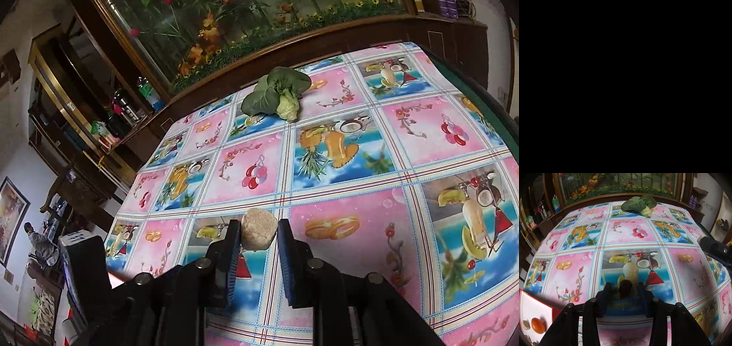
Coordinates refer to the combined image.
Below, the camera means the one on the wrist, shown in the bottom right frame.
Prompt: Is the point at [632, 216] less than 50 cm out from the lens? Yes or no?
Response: yes

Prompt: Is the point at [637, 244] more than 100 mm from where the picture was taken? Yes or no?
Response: yes

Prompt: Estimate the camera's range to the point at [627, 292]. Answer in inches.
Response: The point at [627, 292] sits about 4.8 in away.

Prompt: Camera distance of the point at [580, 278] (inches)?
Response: It's about 5.4 in away.

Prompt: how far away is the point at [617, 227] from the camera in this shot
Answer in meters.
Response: Looks like 0.224 m.

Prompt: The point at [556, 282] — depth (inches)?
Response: Roughly 5.1 in from the viewpoint.

